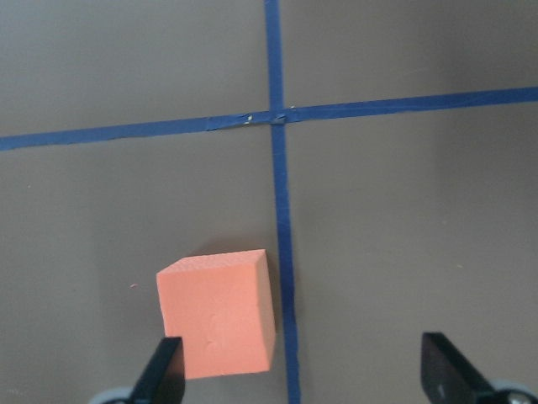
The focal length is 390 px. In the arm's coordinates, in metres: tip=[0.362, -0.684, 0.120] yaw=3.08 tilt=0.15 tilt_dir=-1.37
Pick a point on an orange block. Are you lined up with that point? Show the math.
Orange block: pixel (213, 296)
Spot straight below the gripper: (295, 291)
Error right in the picture ≈ -0.047 m
Error up in the picture ≈ 0.009 m
Picture right, in the arm's axes = (cos(yaw), sin(yaw)) = (cos(3.08), sin(3.08)) = (-0.998, 0.062)
Picture up, in the arm's axes = (-sin(yaw), cos(yaw)) = (-0.062, -0.998)
Move = error right × picture right + error up × picture up = -0.047 × (-0.998, 0.062) + 0.009 × (-0.062, -0.998) = (0.046, -0.012) m
New position = tip + move = (0.362, -0.684) + (0.046, -0.012) = (0.408, -0.696) m
Distance to move = √(0.046² + (-0.012)²) = 0.048 m
Lined up (within 0.02 m)? 0.048 ≥ 0.02, so no
